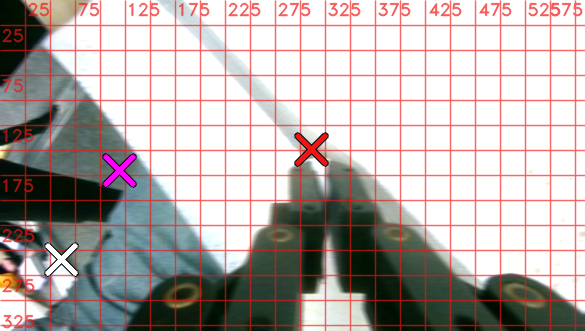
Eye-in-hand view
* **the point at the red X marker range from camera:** 6.5 inches
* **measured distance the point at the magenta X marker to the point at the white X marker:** 15.5 inches
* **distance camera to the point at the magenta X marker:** 40.4 inches
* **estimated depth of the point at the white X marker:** 41.9 inches
